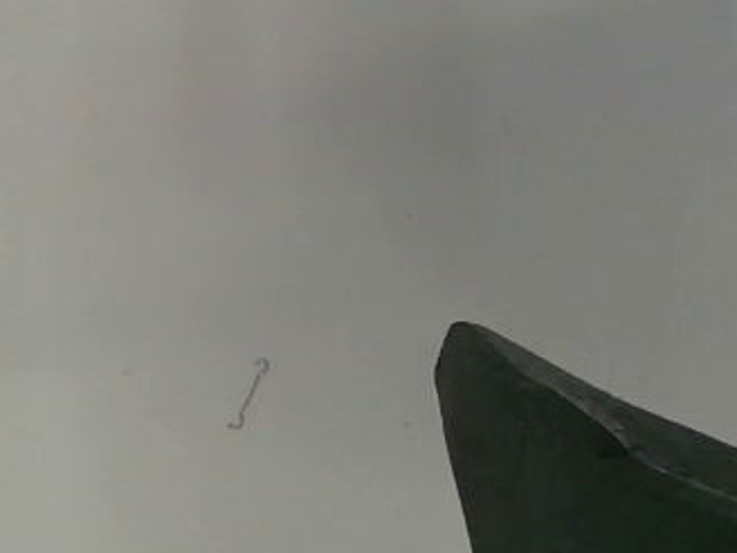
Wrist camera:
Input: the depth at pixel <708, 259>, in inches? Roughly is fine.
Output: Approximately 10 in.
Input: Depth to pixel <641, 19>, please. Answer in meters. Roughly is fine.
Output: 0.27 m from the camera.
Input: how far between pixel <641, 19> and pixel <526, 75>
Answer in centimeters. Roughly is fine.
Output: Straight line: 3 cm.
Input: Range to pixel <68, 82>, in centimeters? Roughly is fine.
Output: Pixel <68, 82> sits about 30 cm away.
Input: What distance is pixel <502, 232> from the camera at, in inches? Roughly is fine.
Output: Approximately 10 in.
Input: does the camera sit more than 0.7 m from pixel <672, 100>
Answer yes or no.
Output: no
